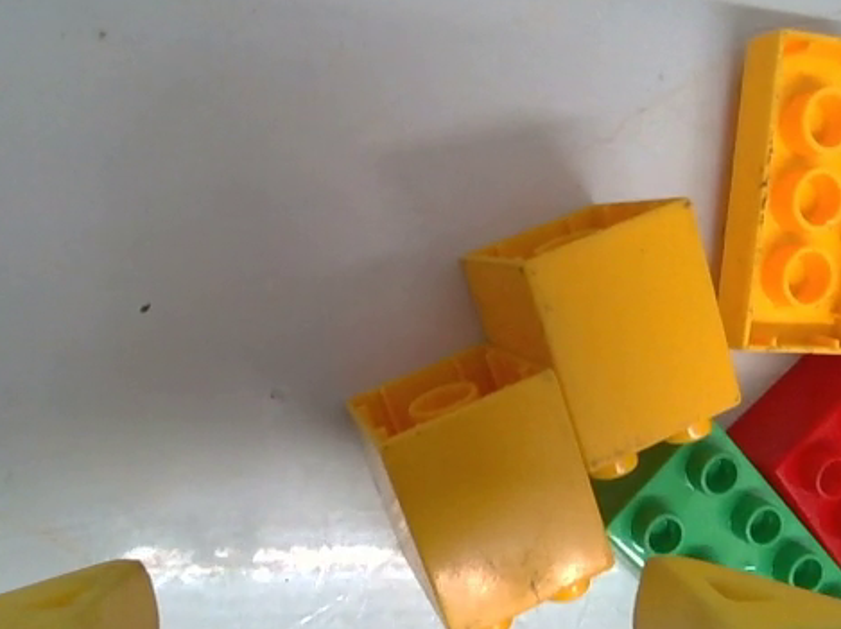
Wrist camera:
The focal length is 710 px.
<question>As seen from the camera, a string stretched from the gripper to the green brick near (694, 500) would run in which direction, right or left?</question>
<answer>right</answer>
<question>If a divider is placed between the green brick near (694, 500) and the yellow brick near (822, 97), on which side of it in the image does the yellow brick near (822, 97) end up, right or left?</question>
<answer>right</answer>
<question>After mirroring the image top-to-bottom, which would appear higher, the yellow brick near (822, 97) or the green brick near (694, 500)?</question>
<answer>the green brick</answer>
